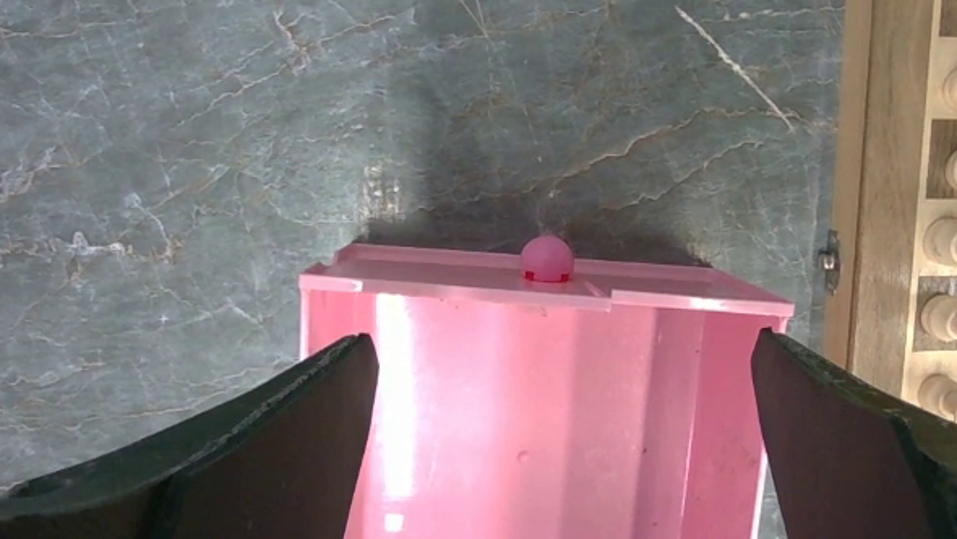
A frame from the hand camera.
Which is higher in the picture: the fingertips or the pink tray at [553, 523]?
In the picture, the fingertips appear higher than the pink tray at [553, 523].
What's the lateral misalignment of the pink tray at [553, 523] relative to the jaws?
0.6 cm to the left, roughly.
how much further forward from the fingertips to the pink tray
Looks like 2.2 cm.
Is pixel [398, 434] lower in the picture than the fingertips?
Yes.
